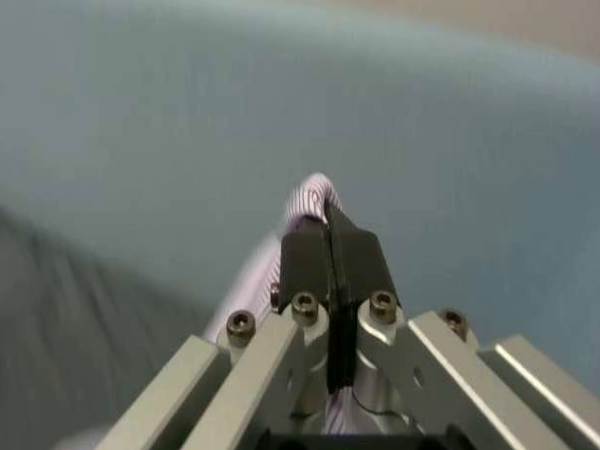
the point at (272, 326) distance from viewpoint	80 mm
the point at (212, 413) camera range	61 mm
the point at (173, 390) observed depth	66 mm
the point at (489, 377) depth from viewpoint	65 mm
